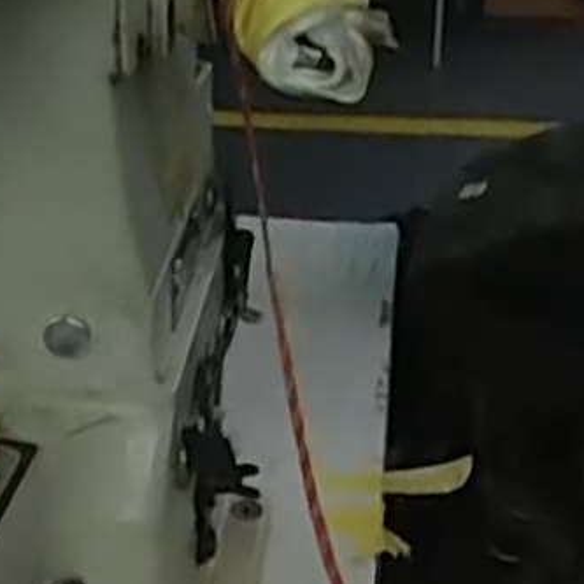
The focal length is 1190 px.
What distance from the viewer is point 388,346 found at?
28.04 inches

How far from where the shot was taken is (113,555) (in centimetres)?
39.2

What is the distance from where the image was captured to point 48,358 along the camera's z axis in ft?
1.24

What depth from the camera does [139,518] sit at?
0.39 metres

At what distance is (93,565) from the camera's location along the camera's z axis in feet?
1.29

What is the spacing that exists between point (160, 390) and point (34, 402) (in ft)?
0.14

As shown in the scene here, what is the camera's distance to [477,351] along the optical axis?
67.6 centimetres

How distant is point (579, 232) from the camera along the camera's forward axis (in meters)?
0.62

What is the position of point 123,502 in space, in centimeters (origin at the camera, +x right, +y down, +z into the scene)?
(-5.6, 6.9, 38.5)

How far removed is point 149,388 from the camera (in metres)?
0.38

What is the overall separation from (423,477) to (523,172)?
0.754 feet

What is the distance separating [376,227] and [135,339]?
474mm

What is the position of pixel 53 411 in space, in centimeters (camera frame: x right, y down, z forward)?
(-7.7, 3.8, 37.8)

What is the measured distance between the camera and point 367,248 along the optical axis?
32.17 inches

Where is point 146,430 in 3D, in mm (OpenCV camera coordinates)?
(-47, 45, 382)

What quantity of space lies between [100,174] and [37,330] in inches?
2.27
